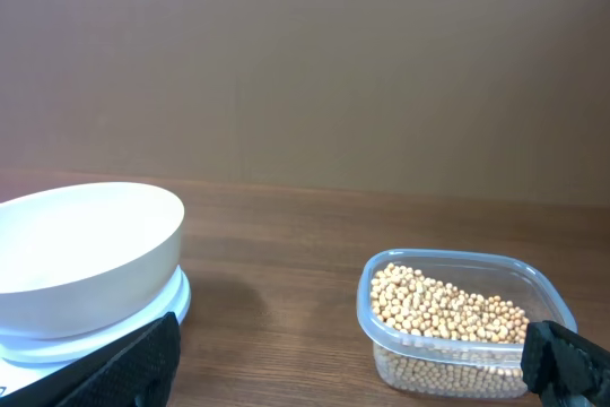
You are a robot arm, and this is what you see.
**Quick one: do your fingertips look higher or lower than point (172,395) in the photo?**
The fingertips are higher in the photo.

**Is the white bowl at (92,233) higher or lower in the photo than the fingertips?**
In the photo, the white bowl at (92,233) appears higher than the fingertips.

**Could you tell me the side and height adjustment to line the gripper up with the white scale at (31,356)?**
Correction is 0.233 meters left and 0.136 meters down.

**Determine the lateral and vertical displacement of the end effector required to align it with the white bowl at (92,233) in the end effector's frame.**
Shift 0.266 meters left and 0.106 meters down.

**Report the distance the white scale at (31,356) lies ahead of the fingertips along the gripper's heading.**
Something like 0.116 meters.

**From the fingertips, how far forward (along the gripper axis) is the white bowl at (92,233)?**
That'd be 0.242 meters.

